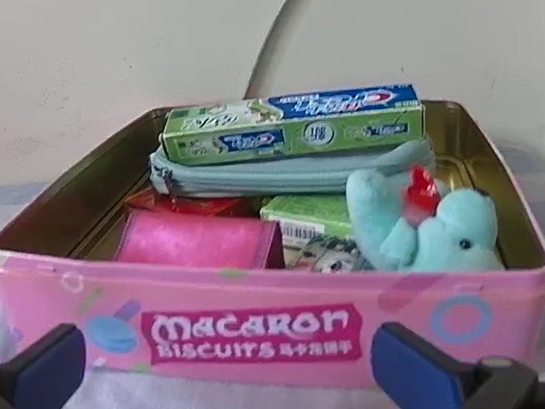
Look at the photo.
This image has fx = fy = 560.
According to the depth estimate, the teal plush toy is 25.9 centimetres from the camera.
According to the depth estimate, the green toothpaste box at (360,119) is 39.0 centimetres from the camera.
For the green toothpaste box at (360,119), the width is 4.6 centimetres.
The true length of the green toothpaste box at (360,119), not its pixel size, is 19.4 centimetres.
